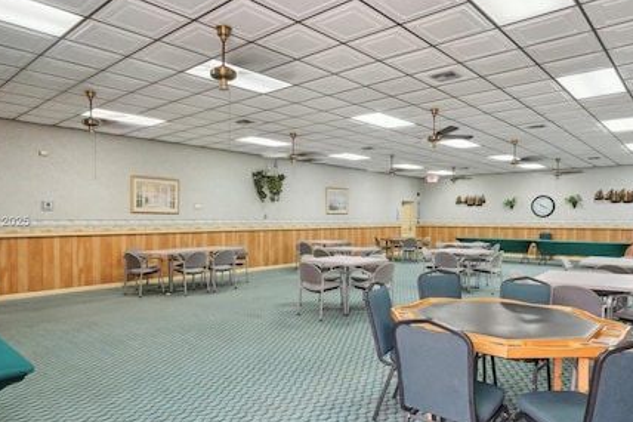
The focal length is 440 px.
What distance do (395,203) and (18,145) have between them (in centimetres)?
1310

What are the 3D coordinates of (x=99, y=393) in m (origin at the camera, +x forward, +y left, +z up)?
(3.52, 1.77, -1.49)

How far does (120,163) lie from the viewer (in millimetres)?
9250

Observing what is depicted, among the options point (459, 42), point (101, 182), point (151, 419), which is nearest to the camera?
point (151, 419)

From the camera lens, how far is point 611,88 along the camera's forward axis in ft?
19.6

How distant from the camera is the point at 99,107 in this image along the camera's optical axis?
690 cm

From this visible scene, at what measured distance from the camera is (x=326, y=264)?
6.79 meters

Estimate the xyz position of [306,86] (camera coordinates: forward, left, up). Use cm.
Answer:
(593, 13, 167)

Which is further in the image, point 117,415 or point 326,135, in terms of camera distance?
point 326,135

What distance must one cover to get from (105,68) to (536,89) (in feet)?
18.3

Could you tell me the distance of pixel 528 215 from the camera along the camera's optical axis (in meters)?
16.3

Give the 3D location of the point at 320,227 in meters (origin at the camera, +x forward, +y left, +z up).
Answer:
(13.94, -0.11, -0.53)

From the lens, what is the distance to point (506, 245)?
13.6m

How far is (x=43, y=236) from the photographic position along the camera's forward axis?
26.2ft

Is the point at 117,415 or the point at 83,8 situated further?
the point at 83,8

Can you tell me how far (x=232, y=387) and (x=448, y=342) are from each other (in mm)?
2274

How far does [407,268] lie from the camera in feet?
40.6

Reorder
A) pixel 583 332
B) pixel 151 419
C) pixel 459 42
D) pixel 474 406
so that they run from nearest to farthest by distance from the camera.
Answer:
pixel 474 406, pixel 583 332, pixel 151 419, pixel 459 42

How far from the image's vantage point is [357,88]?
5995 millimetres

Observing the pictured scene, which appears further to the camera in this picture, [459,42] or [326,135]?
[326,135]

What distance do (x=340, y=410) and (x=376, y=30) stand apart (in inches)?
132

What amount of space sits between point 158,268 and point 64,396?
15.8 feet

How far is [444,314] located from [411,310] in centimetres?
22
